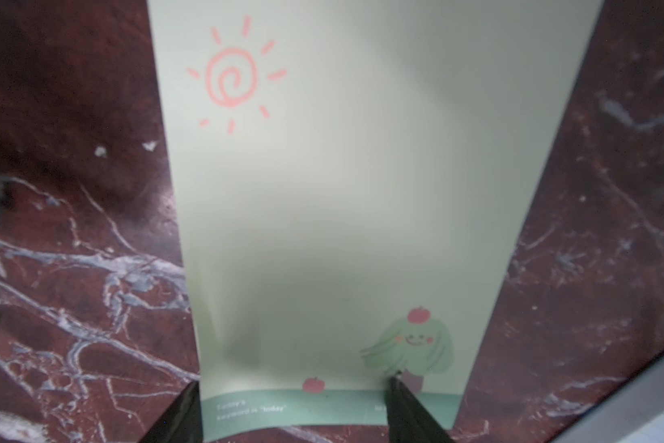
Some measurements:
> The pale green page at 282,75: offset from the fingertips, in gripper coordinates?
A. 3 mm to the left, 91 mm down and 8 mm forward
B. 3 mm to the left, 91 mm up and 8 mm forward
B
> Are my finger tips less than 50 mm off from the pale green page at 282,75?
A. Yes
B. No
B
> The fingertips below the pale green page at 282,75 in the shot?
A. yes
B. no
A
